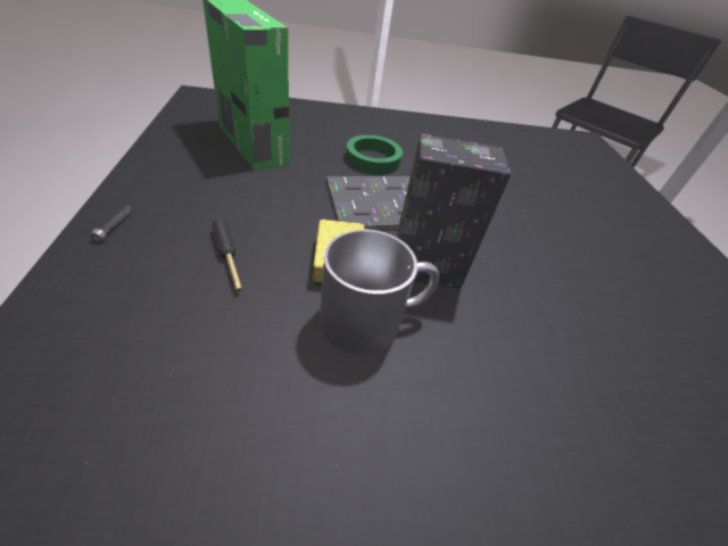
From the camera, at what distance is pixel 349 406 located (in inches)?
14.49

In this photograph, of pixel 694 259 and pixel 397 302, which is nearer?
pixel 397 302

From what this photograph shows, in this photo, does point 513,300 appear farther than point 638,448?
Yes

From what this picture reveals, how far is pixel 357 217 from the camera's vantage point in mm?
566

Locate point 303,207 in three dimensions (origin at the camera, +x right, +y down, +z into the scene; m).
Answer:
(-0.091, -0.097, 0.583)

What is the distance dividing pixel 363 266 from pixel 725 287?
21.61 inches

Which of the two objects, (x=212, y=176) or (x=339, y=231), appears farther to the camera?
(x=212, y=176)

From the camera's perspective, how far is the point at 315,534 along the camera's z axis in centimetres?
29.3

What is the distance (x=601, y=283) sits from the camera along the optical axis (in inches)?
21.46

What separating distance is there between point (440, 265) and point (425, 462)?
0.736 ft

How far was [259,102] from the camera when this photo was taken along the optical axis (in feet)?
1.87

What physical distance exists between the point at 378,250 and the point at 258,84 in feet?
1.04

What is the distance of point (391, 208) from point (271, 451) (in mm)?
381

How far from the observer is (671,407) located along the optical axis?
0.41m

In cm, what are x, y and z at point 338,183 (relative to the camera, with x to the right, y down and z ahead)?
(-4.1, -14.2, 62.5)

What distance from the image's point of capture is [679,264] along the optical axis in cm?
60.3

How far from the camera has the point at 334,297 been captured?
0.37m
